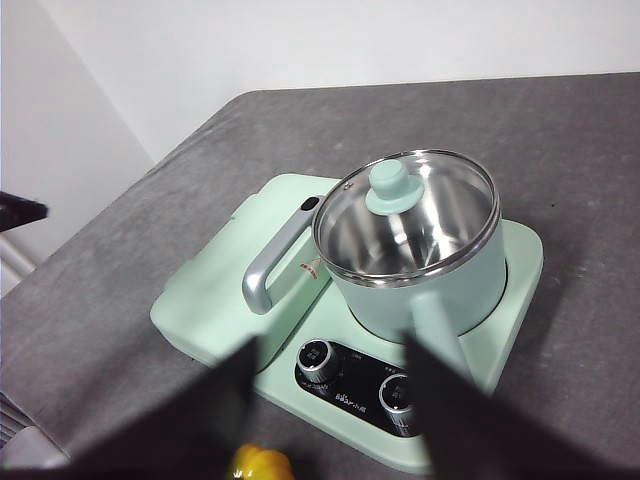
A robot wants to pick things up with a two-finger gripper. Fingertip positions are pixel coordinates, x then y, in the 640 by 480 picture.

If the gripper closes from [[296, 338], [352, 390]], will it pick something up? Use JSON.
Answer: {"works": true}

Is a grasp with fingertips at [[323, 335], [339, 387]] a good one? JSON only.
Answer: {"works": false, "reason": "blocked"}

